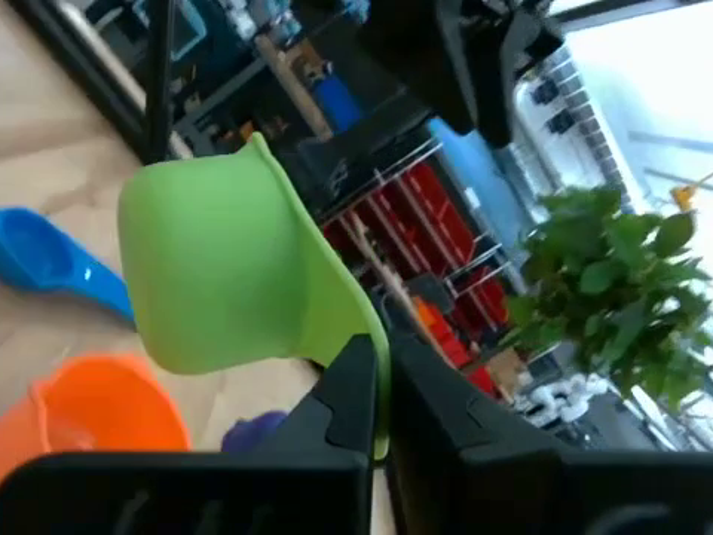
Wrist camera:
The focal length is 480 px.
the spot at (294, 40) distance from lens	280.3 centimeters
depth to the orange cup seen at (72, 431)	22.9 centimeters
depth at the spot at (128, 162)	48.1 centimeters
depth at the spot at (484, 409)	7.0 centimeters
deeper of the spot at (282, 190) and the spot at (329, 78)	the spot at (329, 78)
which nearer the spot at (458, 21) vs the spot at (181, 192)	the spot at (181, 192)
real distance the orange cup seen at (72, 431) to the spot at (282, 190)	18.7 centimeters
